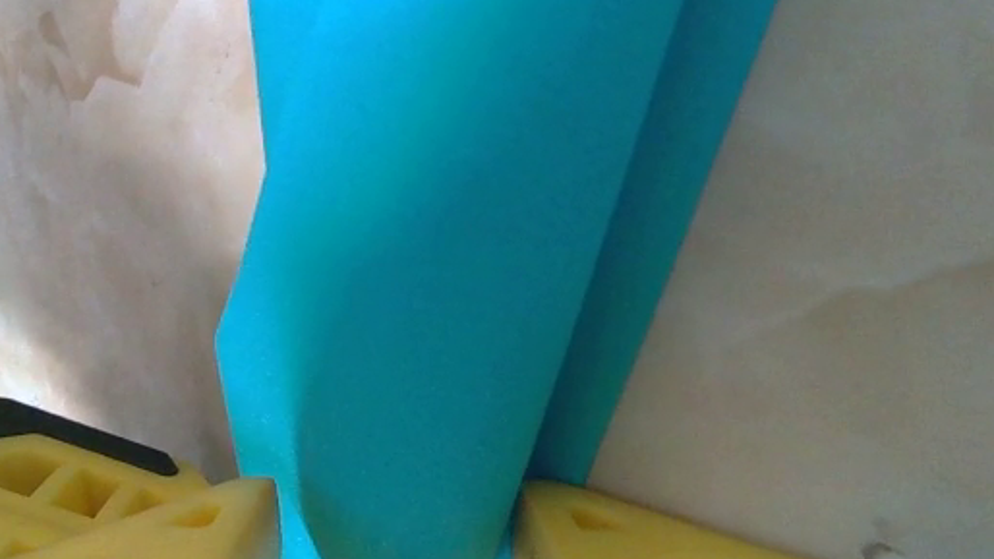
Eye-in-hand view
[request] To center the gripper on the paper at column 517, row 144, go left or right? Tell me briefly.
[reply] Right, that's it.
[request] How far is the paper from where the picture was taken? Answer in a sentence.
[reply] That's 0.069 metres.
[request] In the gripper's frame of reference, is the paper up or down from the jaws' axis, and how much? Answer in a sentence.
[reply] Moving 0.049 metres up aligns it.
